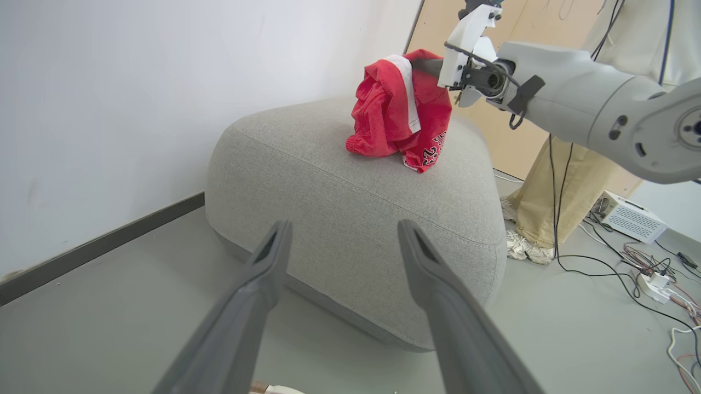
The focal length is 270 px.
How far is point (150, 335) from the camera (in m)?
0.476
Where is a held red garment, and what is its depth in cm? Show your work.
Pixel: (391, 118)
Edges: (392, 154), (415, 51)
Apparent span = √((415 − 392)² + (154 − 51)²) = 106 px
Actual span ≈ 15.7 cm
Depth = focal length × actual span ÷ apparent span = 270 × 15.7 ÷ 106 = 40.0 cm
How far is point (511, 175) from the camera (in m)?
2.036
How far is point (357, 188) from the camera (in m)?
0.422
